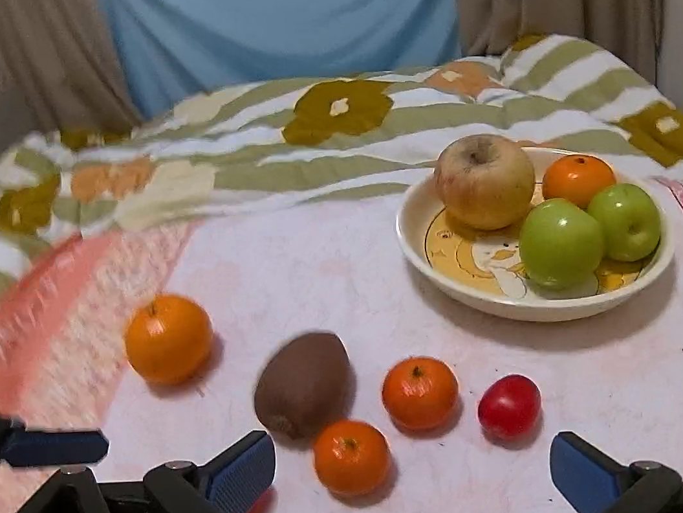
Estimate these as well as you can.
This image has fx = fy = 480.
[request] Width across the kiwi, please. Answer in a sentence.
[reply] I'd estimate 4.8 cm.
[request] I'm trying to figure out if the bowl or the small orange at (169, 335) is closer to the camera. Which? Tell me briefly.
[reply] The small orange, I think.
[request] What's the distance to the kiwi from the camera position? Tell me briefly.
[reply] Maybe 24.0 cm.
